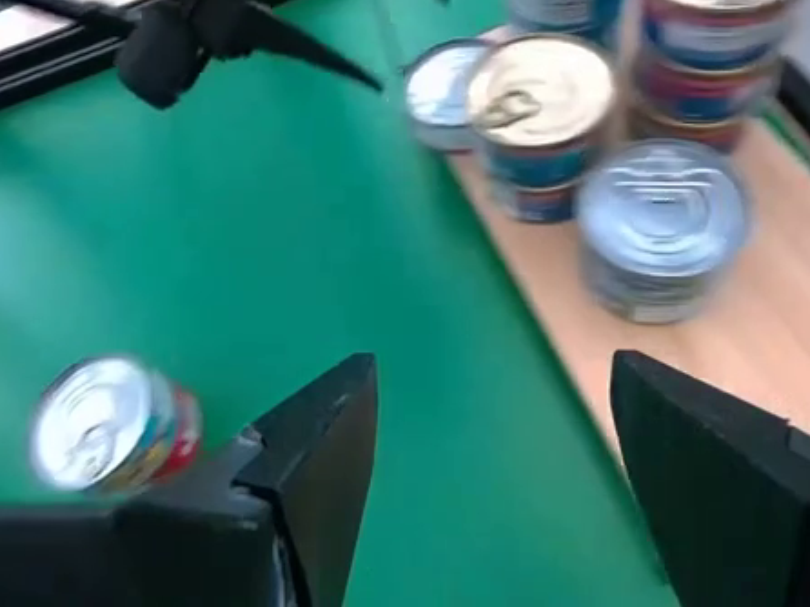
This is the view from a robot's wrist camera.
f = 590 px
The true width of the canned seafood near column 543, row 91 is 7.9 cm.
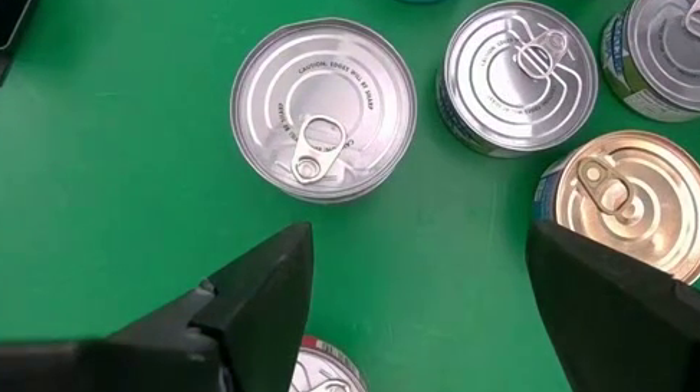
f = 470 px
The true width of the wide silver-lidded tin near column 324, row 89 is 8.4 cm.
